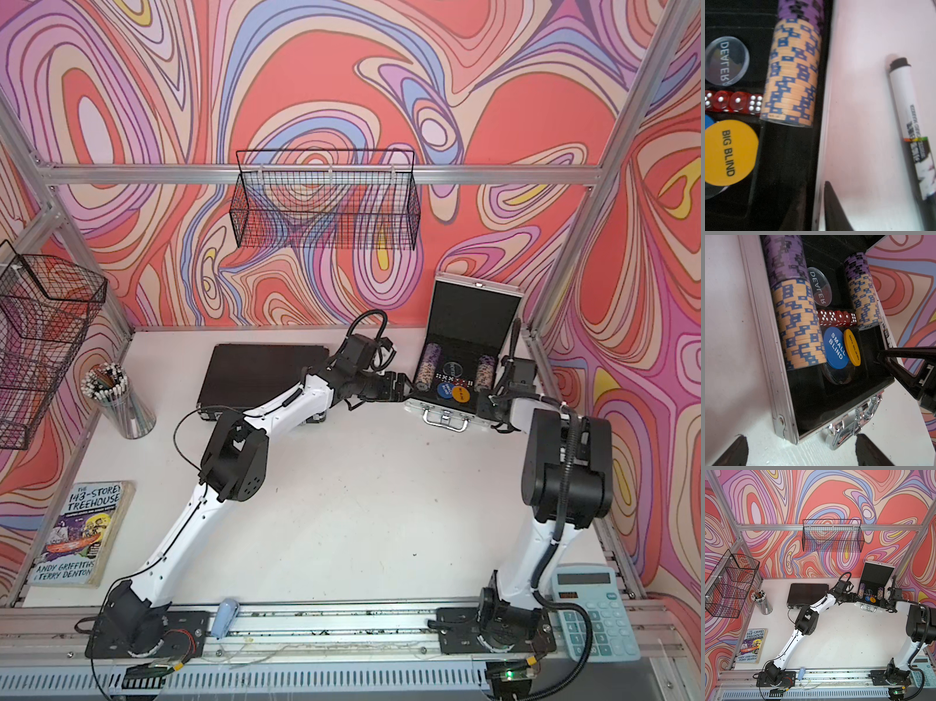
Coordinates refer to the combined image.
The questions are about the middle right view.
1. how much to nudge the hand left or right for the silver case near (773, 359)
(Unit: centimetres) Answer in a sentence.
The arm's lateral step to align the jaws with the silver case near (773, 359) is 2.1 cm to the left.
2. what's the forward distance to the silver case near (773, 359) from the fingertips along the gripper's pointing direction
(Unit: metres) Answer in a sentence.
The approach depth from the fingertips to the silver case near (773, 359) is about 0.043 m.
